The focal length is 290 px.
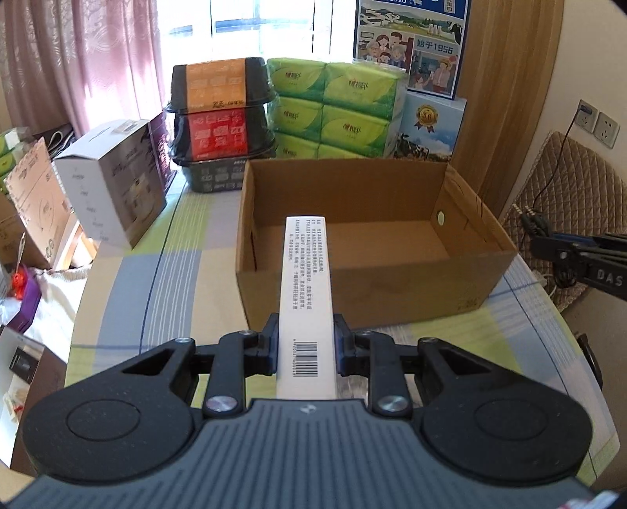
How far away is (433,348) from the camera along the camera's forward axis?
0.282 ft

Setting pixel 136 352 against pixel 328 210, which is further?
pixel 328 210

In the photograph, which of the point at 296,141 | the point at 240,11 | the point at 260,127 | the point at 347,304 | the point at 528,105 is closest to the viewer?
the point at 347,304

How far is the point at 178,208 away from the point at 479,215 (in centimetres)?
52.8

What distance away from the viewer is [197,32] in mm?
1086

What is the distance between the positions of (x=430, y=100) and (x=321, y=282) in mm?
524

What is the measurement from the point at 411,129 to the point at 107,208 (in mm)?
592

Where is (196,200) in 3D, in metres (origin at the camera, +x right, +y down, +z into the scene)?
(-0.222, -0.097, 0.551)

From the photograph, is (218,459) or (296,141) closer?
(218,459)

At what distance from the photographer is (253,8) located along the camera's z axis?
1125 millimetres

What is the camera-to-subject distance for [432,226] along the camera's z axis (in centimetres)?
51.7

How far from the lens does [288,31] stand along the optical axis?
1258 millimetres

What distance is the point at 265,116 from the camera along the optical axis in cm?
51.0

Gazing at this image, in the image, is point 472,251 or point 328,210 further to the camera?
point 328,210

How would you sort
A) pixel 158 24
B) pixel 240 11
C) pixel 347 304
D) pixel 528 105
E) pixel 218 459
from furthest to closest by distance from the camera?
pixel 240 11 → pixel 158 24 → pixel 528 105 → pixel 347 304 → pixel 218 459

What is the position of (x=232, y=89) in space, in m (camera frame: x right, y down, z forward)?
(-0.125, -0.268, 0.429)

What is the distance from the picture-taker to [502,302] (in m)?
0.399

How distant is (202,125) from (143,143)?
0.108 metres

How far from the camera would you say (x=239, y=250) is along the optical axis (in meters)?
0.283

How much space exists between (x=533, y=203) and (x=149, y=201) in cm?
108.7

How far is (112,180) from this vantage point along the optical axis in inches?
14.13

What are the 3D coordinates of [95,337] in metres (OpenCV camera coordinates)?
(-0.303, 0.128, 0.323)

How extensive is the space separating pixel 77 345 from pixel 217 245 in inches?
11.15
